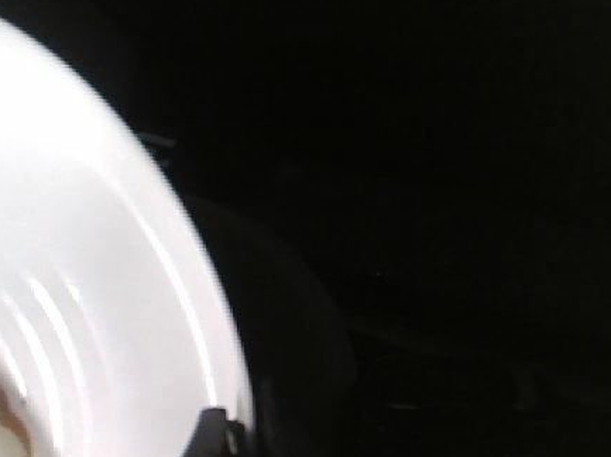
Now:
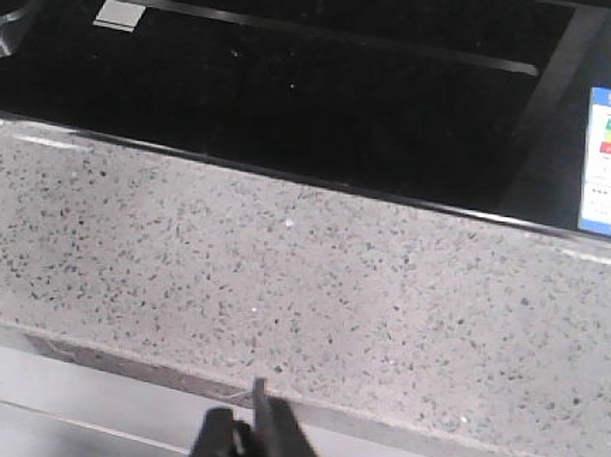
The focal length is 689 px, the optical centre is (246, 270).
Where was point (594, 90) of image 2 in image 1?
out of view
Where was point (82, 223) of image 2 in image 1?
out of view
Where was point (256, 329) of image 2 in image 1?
out of view
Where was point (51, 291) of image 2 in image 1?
out of view
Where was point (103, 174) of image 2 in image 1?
out of view
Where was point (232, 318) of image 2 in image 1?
out of view
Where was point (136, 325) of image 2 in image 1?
out of view
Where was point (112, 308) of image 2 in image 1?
out of view
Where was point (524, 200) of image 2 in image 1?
out of view
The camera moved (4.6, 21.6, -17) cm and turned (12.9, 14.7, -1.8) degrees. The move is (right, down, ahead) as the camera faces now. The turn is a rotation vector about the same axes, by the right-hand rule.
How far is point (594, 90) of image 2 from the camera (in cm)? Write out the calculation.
Match in image 1: out of view, so can't triangulate
Depth by eye ~ 27.9 cm
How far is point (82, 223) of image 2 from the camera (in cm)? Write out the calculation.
Match in image 1: out of view, so can't triangulate
Depth by eye ~ 27.6 cm
